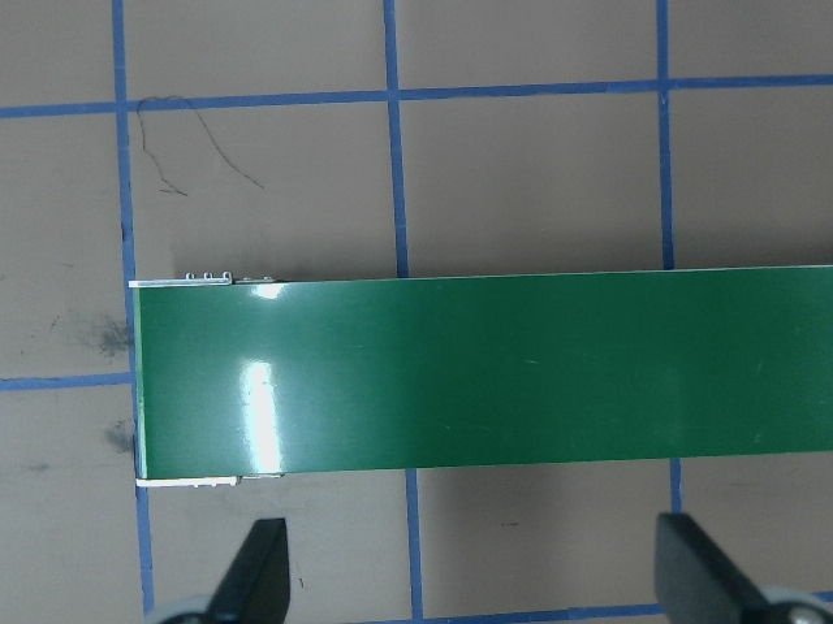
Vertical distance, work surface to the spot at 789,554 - 0 millimeters
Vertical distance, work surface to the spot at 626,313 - 71 millimeters
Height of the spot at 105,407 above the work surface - 0 millimeters
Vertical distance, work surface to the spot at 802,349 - 72 millimeters
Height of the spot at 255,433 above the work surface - 69 millimeters
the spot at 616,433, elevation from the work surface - 70 millimeters
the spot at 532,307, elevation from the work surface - 70 millimeters
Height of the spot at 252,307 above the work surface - 69 millimeters
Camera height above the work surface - 540 millimeters
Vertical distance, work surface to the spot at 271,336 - 68 millimeters
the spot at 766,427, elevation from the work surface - 70 millimeters
